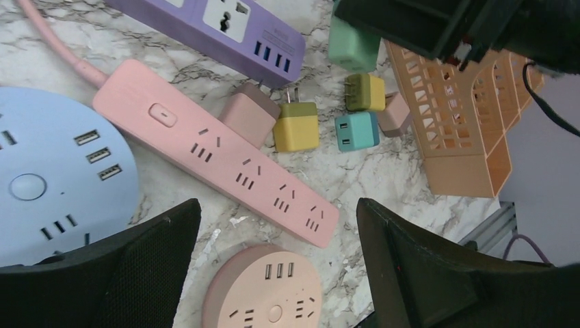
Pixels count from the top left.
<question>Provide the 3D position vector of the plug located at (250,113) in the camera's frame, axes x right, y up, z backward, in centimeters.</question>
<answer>(-3.5, 4.5, -24.5)</answer>
